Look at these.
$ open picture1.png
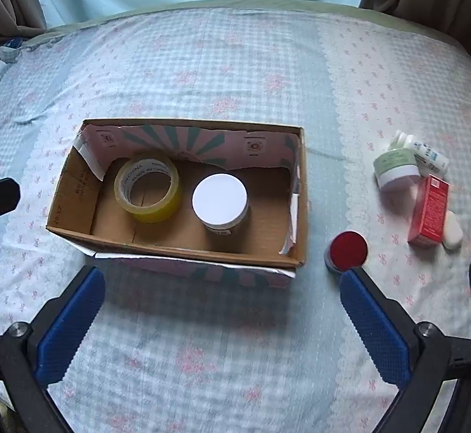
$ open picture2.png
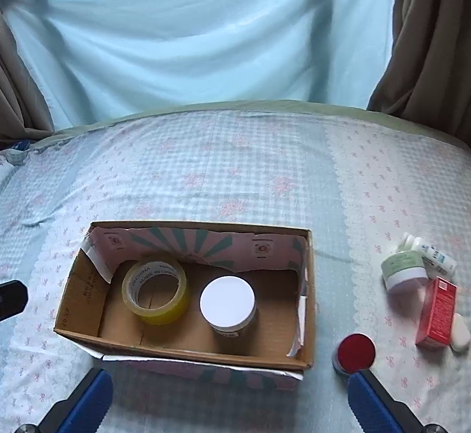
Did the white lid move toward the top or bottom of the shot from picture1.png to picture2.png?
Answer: Bottom
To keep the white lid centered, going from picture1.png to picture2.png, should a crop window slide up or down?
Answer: Down
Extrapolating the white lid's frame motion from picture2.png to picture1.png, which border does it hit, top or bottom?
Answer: Top
